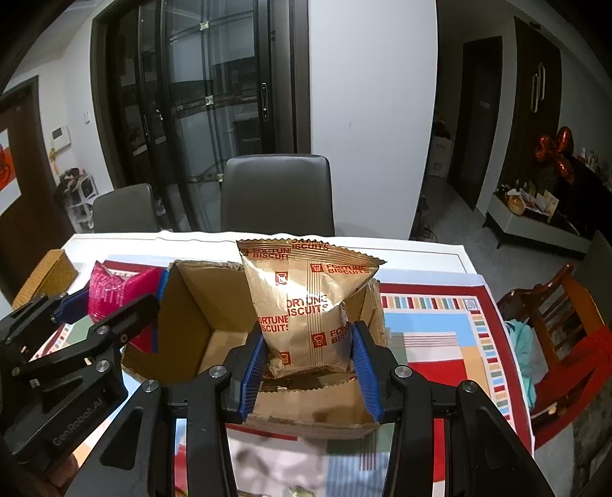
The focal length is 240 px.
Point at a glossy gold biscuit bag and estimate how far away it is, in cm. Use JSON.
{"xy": [300, 282], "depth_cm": 9.7}
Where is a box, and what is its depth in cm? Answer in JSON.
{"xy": [207, 313], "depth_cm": 31.2}
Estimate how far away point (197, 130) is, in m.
1.15
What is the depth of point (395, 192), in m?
1.16
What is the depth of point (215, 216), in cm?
158.7
